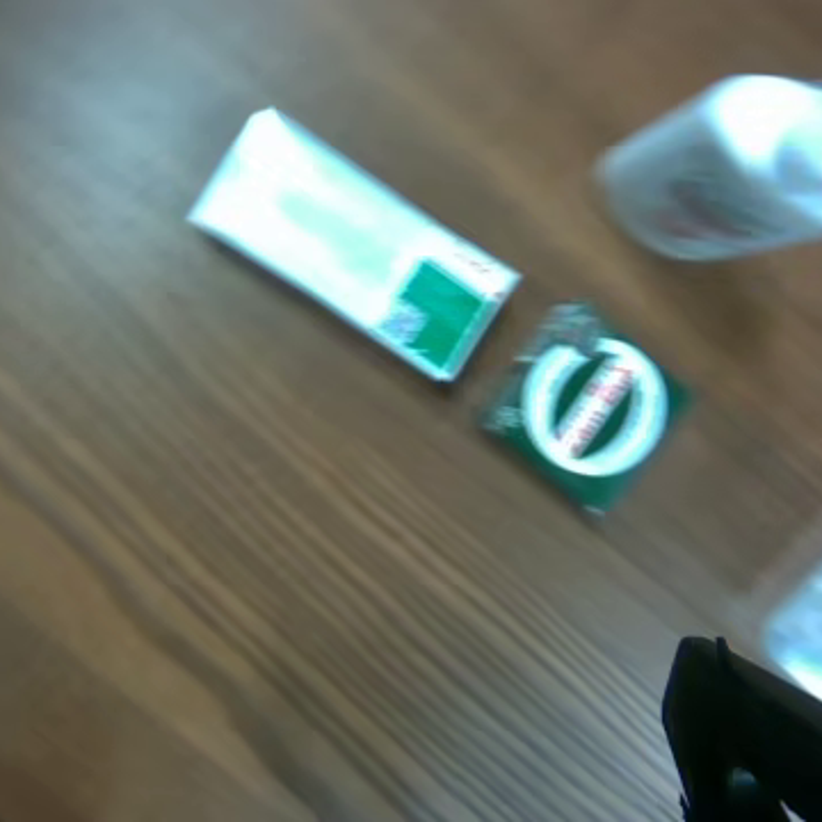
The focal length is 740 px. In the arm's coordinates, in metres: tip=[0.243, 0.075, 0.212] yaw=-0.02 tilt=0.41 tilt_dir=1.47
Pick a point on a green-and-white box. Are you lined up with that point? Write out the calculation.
Green-and-white box: at (295, 206)
Where the gripper would land: (292, 463)
Gap right in the image ~ -0.001 m
Gap up in the image ~ 0.103 m
Image right, in the arm's axes = (cos(yaw), sin(yaw)) = (cos(-0.02), sin(-0.02)) = (1.000, -0.020)
Image up, in the arm's axes = (-sin(yaw), cos(yaw)) = (0.020, 1.000)
Move = gap right * image right + gap up * image up = -0.001 * (1.000, -0.020) + 0.103 * (0.020, 1.000) = (0.001, 0.103) m
Target = tip + move = (0.243, 0.075) + (0.001, 0.103) = (0.244, 0.178) m
Length of the move = sqrt(0.001**2 + 0.103**2) = 0.103 m
Lined up (within 0.02 m)? 0.103 >= 0.02, so no
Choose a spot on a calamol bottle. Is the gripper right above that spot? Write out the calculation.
Calamol bottle: at (766, 170)
Where the gripper would land: (292, 463)
Gap right in the image ~ 0.143 m
Gap up in the image ~ 0.103 m
Image right, in the arm's axes = (cos(yaw), sin(yaw)) = (cos(-0.02), sin(-0.02)) = (1.000, -0.020)
Image up, in the arm's axes = (-sin(yaw), cos(yaw)) = (0.020, 1.000)
Move = gap right * image right + gap up * image up = 0.143 * (1.000, -0.020) + 0.103 * (0.020, 1.000) = (0.145, 0.100) m
Target = tip + move = (0.243, 0.075) + (0.145, 0.100) = (0.388, 0.175) m
Length of the move = sqrt(0.145**2 + 0.100**2) = 0.176 m
Lined up (within 0.02 m)? 0.176 >= 0.02, so no
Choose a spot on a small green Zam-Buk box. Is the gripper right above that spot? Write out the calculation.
Small green Zam-Buk box: at (583, 412)
Where the gripper would land: (292, 463)
Gap right in the image ~ 0.117 m
Gap up in the image ~ 0.024 m
Image right, in the arm's axes = (cos(yaw), sin(yaw)) = (cos(-0.02), sin(-0.02)) = (1.000, -0.020)
Image up, in the arm's axes = (-sin(yaw), cos(yaw)) = (0.020, 1.000)
Move = gap right * image right + gap up * image up = 0.117 * (1.000, -0.020) + 0.024 * (0.020, 1.000) = (0.117, 0.022) m
Target = tip + move = (0.243, 0.075) + (0.117, 0.022) = (0.360, 0.097) m
Length of the move = sqrt(0.117**2 + 0.022**2) = 0.119 m
Lined up (within 0.02 m)? 0.119 >= 0.02, so no
